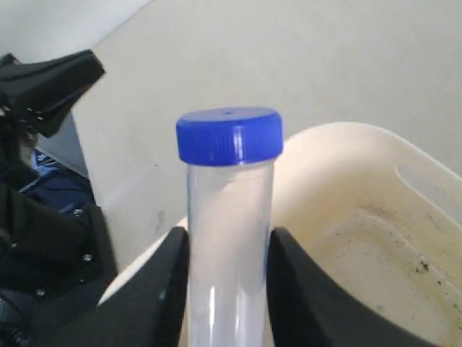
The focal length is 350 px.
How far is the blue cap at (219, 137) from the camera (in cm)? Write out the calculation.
Actual size ~ 2.9 cm
Edge pixels: (178, 141), (282, 132)
Size in pixels = sqrt((282 - 178)**2 + (141 - 132)**2) = 104 px
Depth = focal length * actual size / size in pixels = 350 * 2.9 / 104 = 9.8 cm
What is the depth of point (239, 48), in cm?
53.5
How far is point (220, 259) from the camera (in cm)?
10.1
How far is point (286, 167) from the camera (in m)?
0.248
